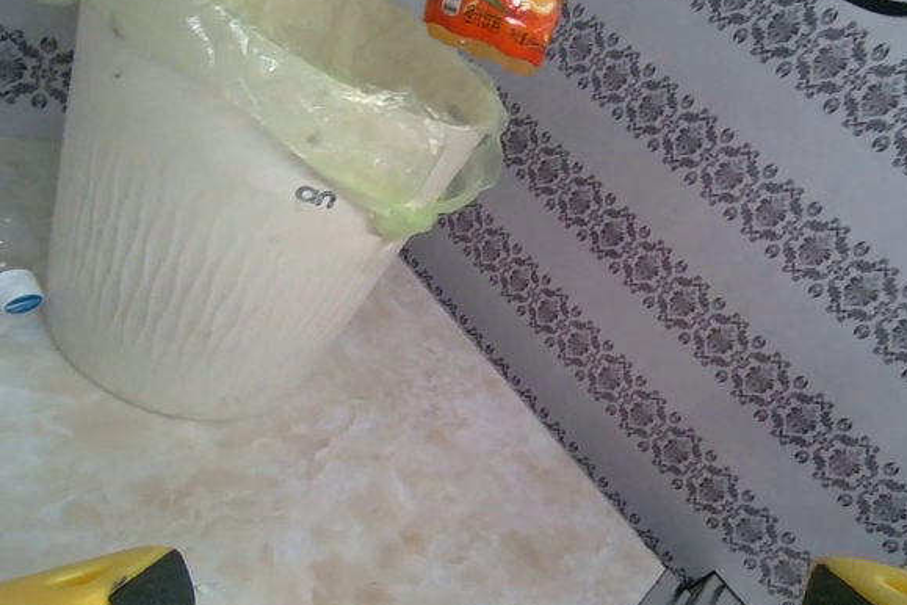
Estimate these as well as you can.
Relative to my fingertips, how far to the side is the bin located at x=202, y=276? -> left: 17.9 cm
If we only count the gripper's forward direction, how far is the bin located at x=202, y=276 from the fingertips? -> 28.8 cm
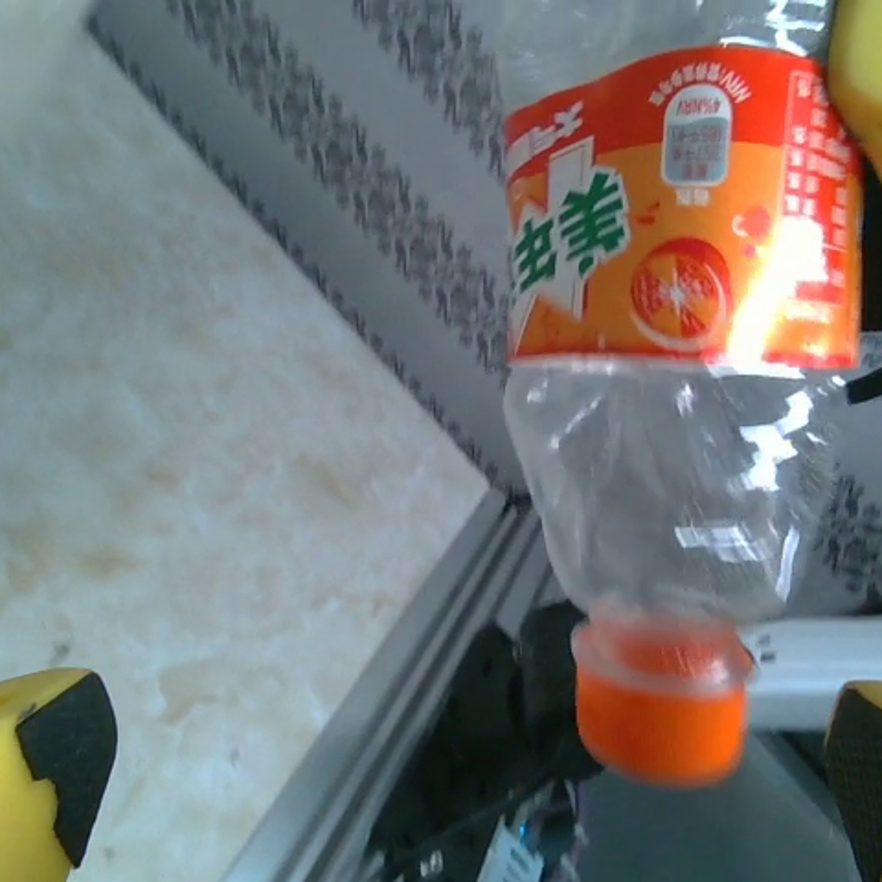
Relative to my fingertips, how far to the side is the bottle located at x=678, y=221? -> right: 2.8 cm
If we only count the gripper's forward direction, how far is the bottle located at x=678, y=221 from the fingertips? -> 3.1 cm
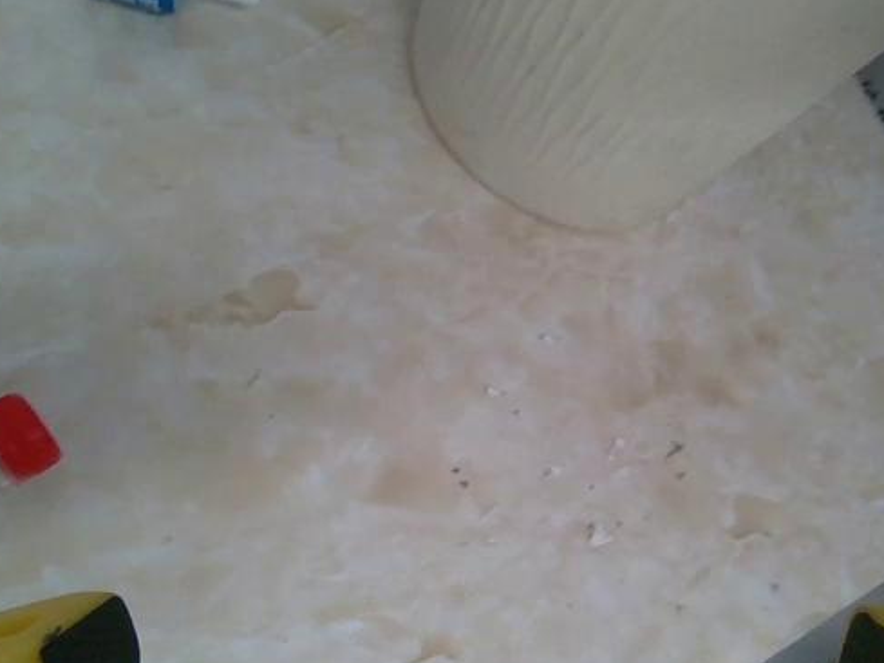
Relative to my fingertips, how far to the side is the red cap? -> left: 17.2 cm
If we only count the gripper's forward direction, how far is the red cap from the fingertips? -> 15.0 cm
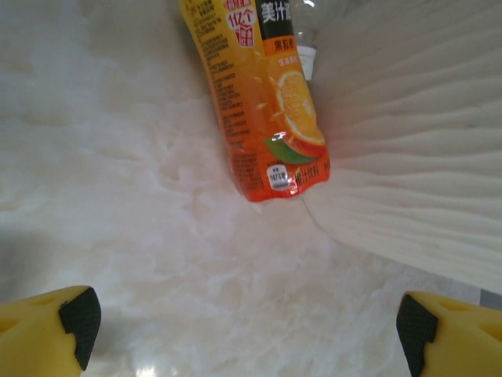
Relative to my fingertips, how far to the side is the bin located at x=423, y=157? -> right: 8.9 cm
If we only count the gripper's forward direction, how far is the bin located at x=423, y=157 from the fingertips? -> 7.8 cm
